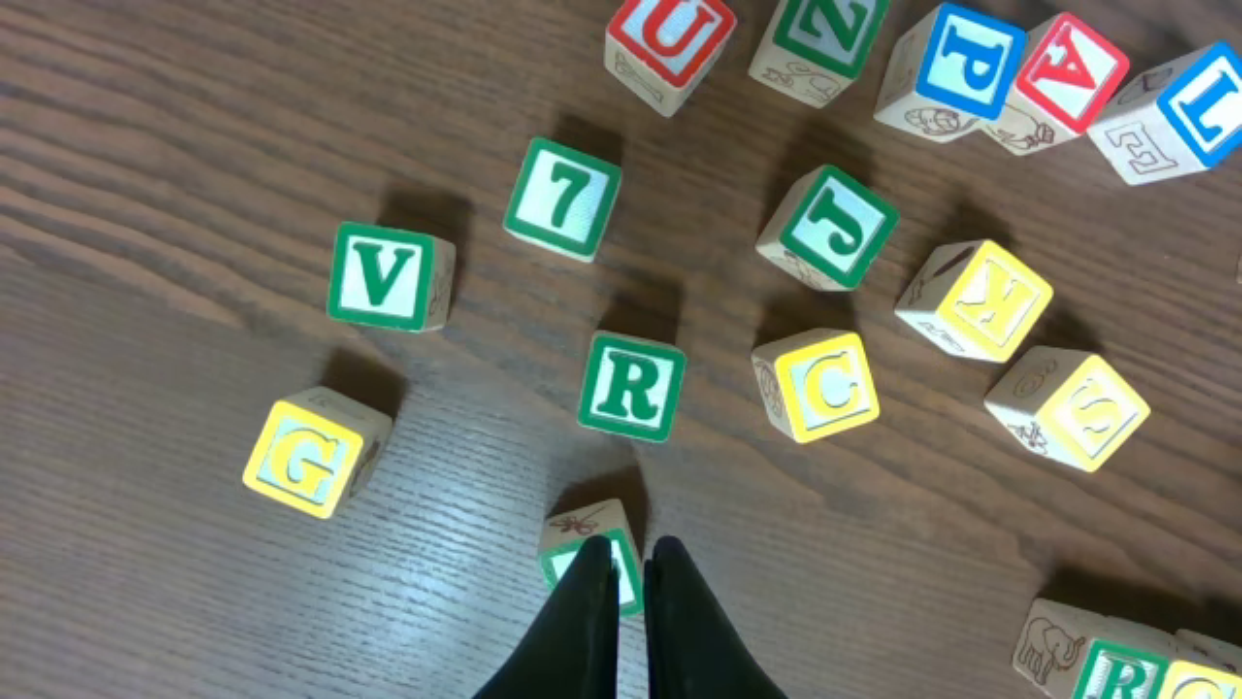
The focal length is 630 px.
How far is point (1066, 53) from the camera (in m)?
0.198
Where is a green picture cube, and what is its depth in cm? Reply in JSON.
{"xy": [391, 288], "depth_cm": 19.2}
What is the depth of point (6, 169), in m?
0.212
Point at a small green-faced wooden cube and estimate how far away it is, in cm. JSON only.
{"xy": [596, 521], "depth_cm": 21.5}
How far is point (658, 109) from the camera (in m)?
0.220
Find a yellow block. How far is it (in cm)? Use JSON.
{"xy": [821, 369], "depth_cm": 20.1}
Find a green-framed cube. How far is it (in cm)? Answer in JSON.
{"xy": [563, 202], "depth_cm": 19.3}
